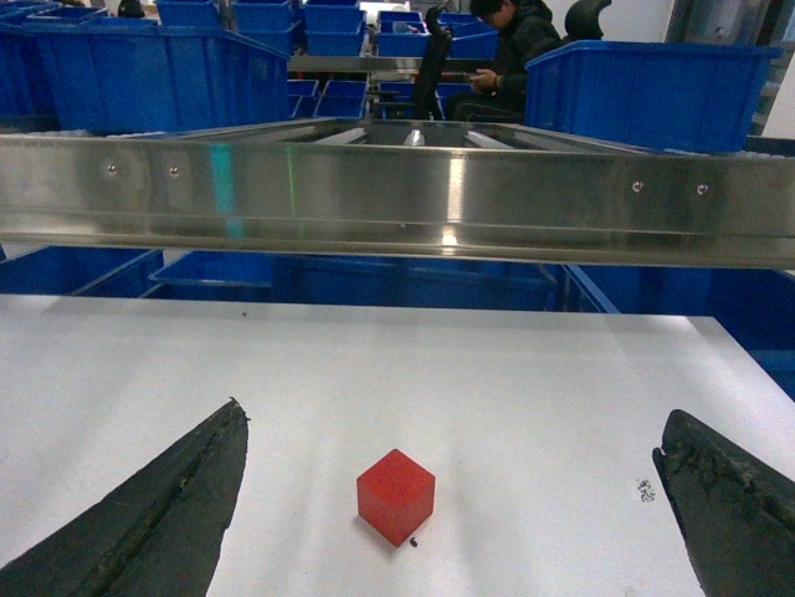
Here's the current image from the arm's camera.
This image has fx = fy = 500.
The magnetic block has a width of 47 millimetres.
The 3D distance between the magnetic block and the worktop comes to 199 millimetres.
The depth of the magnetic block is 291 millimetres.
